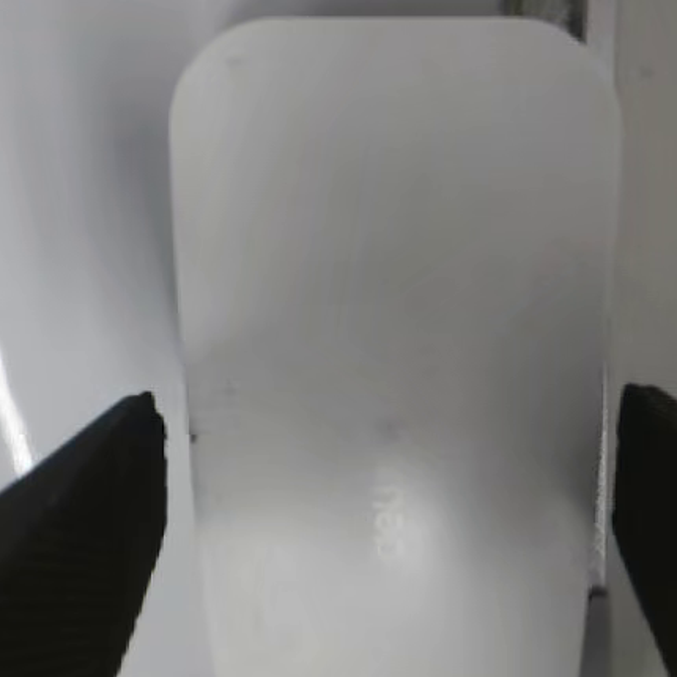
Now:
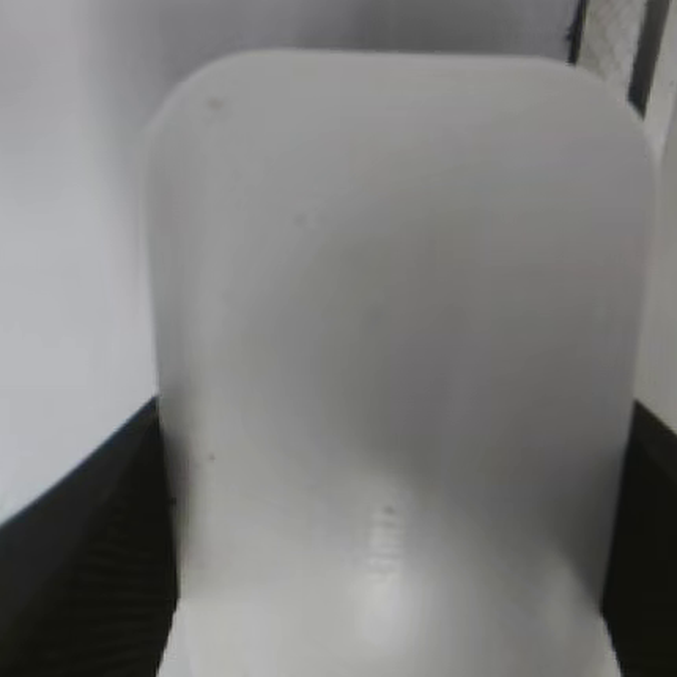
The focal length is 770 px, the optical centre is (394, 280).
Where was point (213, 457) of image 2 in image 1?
moved
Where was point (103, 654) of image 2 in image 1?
on the gripper
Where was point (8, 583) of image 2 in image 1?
on the gripper
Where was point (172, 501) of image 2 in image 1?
on the gripper
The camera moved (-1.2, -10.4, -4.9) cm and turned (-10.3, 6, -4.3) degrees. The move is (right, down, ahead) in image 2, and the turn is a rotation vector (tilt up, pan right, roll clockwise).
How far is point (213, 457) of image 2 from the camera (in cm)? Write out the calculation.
Match in image 1: it moved, so can't triangulate
Depth ≈ 10.4 cm
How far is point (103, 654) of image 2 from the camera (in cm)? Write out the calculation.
Match in image 1: it moves with the camera, so can't triangulate
Depth ≈ 8.1 cm
